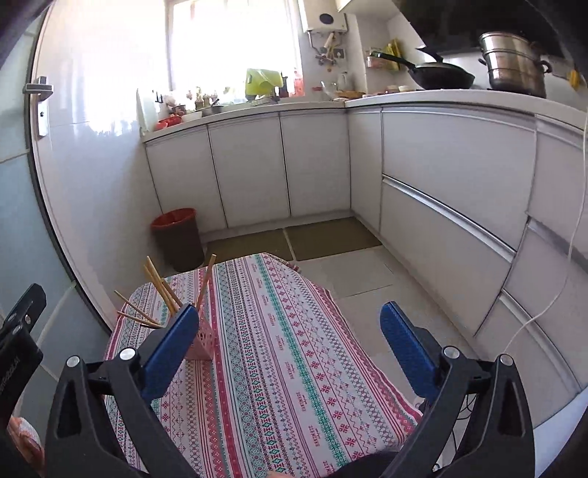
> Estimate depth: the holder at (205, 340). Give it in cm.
39.9
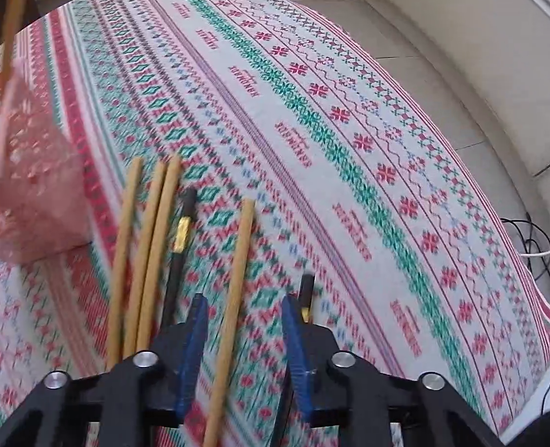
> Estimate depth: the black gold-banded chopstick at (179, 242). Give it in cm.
17.0
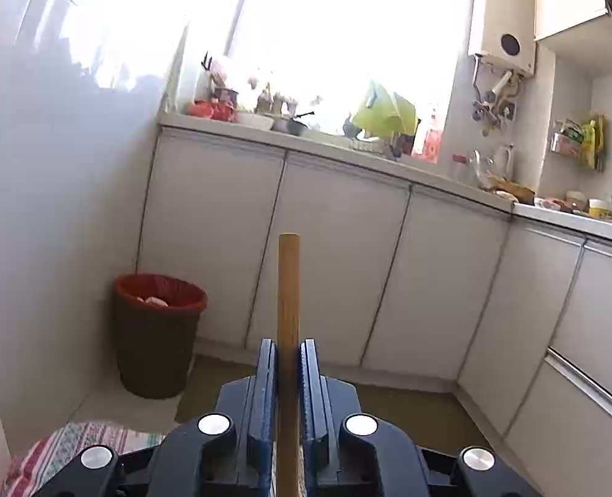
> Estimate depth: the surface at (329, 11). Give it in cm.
162.9
